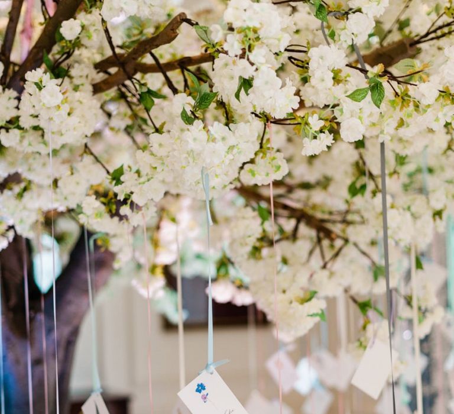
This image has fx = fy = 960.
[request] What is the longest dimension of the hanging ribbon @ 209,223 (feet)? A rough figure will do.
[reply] 1
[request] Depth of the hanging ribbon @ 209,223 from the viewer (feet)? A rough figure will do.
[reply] 4
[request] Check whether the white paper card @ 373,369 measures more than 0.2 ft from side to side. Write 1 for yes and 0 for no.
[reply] 0
